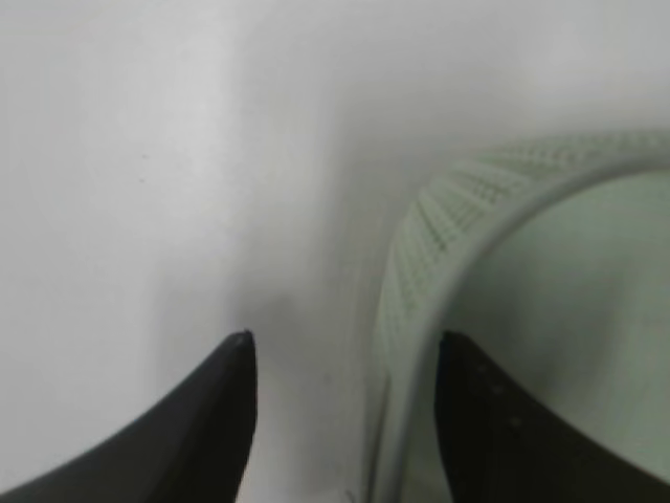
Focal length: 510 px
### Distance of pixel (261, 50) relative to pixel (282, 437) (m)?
0.125 m.

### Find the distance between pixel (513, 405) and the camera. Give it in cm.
8.6 cm.

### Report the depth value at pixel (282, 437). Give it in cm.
17.7 cm.

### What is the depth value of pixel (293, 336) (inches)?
6.7 in.

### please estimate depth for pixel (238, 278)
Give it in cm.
16.4 cm.

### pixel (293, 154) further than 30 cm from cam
No.

